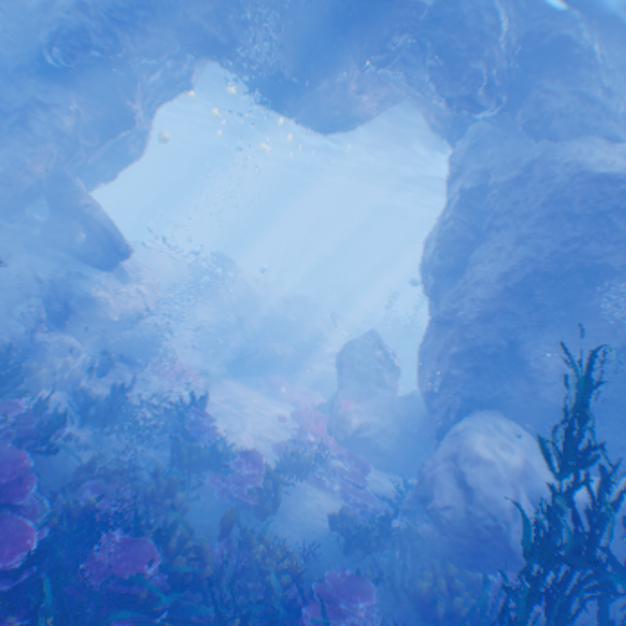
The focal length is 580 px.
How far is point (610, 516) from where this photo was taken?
22.2 ft

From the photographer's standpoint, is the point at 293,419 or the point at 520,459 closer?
the point at 520,459

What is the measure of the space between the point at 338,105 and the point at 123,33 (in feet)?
21.4

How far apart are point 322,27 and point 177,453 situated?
11711 millimetres

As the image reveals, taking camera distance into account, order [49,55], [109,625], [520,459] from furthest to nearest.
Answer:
[49,55]
[520,459]
[109,625]

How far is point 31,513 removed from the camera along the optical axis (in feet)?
27.2

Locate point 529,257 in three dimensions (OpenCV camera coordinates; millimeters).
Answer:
(5036, -1300, 13606)

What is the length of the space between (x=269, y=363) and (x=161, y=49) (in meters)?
14.4

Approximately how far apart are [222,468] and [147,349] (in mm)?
7825

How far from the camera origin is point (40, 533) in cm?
813

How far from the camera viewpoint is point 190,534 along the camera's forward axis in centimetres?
938

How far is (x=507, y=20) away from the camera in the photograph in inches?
531

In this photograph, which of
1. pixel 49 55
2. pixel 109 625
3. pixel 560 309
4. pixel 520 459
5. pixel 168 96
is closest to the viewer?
pixel 109 625

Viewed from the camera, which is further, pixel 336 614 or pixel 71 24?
pixel 71 24

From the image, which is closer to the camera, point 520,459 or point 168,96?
point 520,459

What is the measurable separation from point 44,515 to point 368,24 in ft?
40.9

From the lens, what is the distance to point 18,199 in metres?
16.3

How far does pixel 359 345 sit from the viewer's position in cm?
1992

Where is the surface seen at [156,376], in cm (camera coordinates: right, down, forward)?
(-533, 215, 1942)

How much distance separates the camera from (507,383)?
14012 mm

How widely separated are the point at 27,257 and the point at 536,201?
45.2 feet

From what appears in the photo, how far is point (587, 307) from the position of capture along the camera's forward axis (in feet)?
43.7

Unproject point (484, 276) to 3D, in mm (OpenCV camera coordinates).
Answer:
(4109, -863, 14002)
